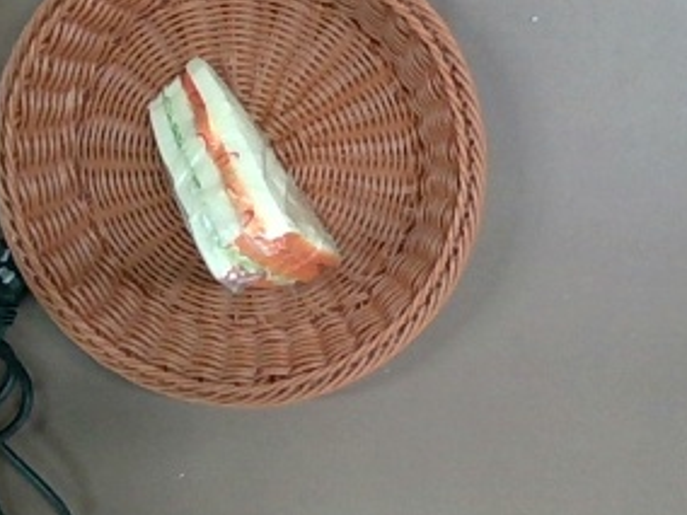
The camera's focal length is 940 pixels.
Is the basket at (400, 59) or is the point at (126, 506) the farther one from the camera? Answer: The point at (126, 506).
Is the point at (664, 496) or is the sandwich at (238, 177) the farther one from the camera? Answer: The point at (664, 496).
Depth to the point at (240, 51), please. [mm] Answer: About 585 mm.
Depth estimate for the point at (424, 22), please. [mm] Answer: About 533 mm.
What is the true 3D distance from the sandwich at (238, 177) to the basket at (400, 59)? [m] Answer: About 0.132 m.
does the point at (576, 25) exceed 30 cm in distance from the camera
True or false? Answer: True.
